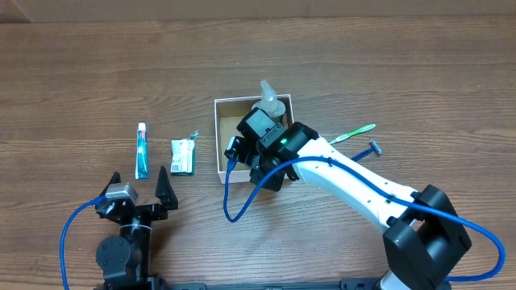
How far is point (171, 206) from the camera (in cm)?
72.5
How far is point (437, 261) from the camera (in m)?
0.458
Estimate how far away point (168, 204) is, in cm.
71.0
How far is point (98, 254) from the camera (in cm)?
58.1
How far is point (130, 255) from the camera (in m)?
0.583
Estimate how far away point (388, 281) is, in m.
0.635
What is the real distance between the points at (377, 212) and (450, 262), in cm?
11.1
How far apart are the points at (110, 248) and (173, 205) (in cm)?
15.6
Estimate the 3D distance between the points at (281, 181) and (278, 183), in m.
0.008
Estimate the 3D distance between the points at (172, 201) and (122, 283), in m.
0.169
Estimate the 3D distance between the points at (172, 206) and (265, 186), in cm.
18.8
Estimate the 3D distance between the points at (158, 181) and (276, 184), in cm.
23.3
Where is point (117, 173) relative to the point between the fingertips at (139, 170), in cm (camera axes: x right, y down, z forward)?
-4.7, 0.7, 0.2
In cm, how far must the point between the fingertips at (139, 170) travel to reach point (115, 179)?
5.0
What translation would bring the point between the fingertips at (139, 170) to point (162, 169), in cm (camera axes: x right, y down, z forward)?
5.1, -0.3, -2.0
